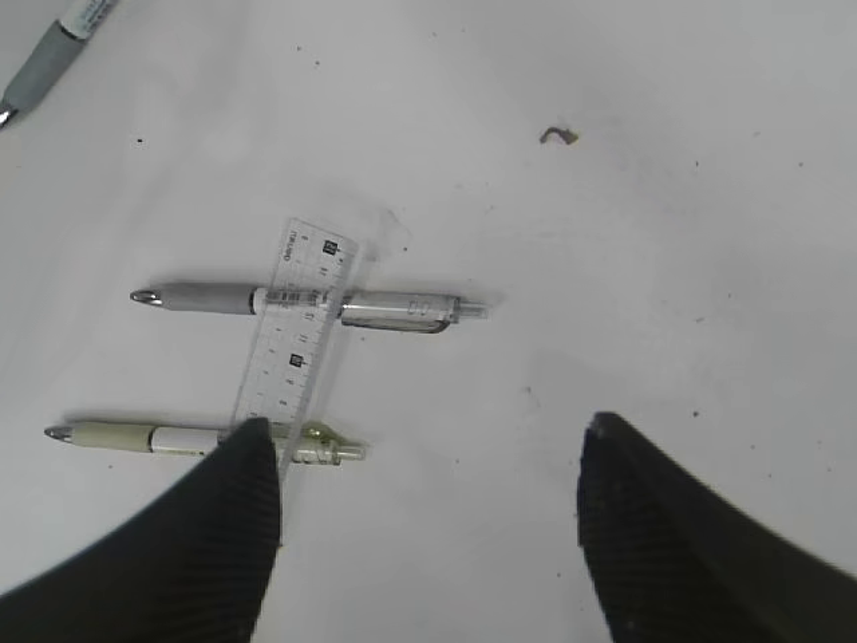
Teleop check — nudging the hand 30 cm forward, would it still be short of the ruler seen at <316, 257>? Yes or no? No
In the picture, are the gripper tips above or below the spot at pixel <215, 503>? Above
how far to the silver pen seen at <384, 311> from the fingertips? ~14.2 cm
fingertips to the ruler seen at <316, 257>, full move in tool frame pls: Left: 4.1 cm; down: 2.3 cm; forward: 15.1 cm
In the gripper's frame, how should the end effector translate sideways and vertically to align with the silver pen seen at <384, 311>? Left: 1.3 cm; down: 4.0 cm
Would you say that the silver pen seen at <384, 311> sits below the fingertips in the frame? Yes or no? No
